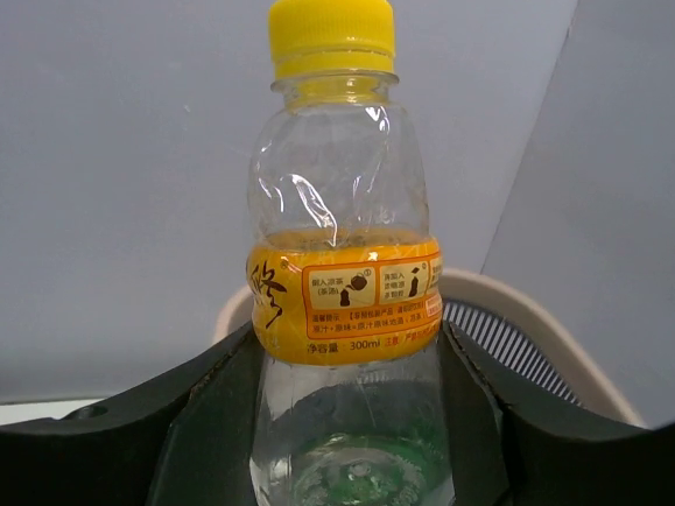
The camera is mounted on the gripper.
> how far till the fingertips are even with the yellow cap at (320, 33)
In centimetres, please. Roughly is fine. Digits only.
3
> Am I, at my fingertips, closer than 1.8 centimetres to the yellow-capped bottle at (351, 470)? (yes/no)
no
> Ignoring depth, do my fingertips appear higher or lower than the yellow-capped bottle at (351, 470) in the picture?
higher
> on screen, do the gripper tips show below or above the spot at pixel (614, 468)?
above
